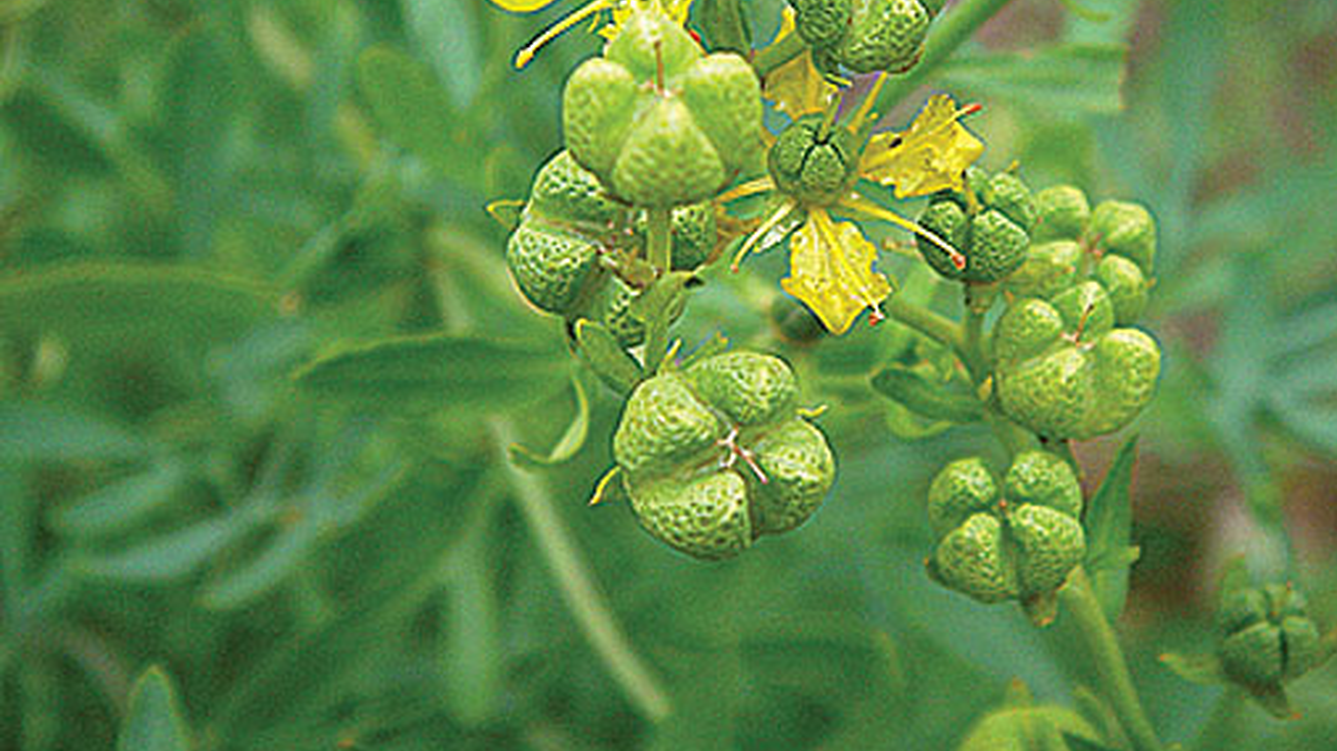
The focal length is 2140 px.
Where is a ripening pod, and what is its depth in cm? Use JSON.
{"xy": [721, 454], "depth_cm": 8.7}
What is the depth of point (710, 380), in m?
0.088
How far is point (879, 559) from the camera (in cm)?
14.5
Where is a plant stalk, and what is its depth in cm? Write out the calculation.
Location: (581, 586)
Endpoints: (491, 420), (657, 720)
Size in pixels = sqrt((657 - 491)^2 + (720 - 420)^2) = 343 px
True size: about 2.2 cm
Distance from the camera = focal length * true size / size in pixels = 2140 * 2.2 / 343 = 13.7 cm
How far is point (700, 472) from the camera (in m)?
0.087
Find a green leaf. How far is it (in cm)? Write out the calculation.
Location: (436, 375)
Endpoints: (294, 378), (568, 375)
Size in pixels = sqrt((568 - 294)^2 + (378 - 375)^2) = 274 px
True size: about 1.5 cm
Distance from the camera = focal length * true size / size in pixels = 2140 * 1.5 / 274 = 11.7 cm
